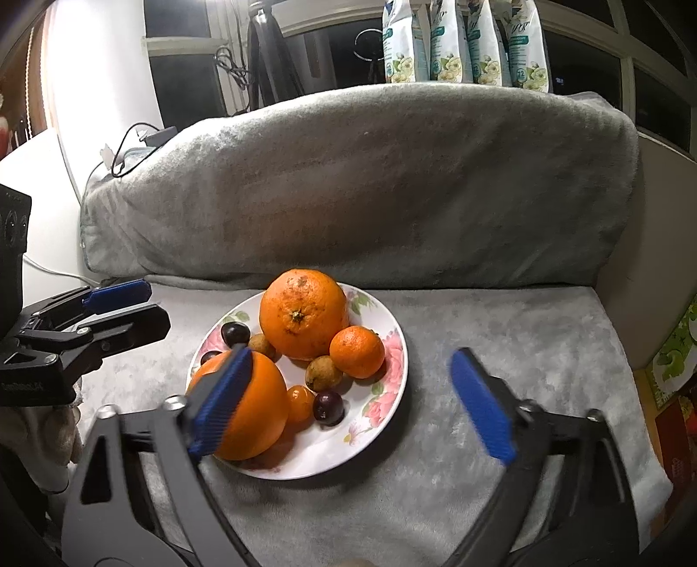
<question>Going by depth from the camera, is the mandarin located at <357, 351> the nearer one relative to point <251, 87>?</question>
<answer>yes</answer>
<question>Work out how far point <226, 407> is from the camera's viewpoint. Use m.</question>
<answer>0.078 m</answer>
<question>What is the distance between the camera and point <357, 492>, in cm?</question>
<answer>12.7 cm</answer>
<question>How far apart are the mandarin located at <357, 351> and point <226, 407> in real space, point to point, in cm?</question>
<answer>10.0 cm</answer>
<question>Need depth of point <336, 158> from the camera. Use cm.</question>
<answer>20.1 cm</answer>
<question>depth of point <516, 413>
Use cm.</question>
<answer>6.4 cm</answer>
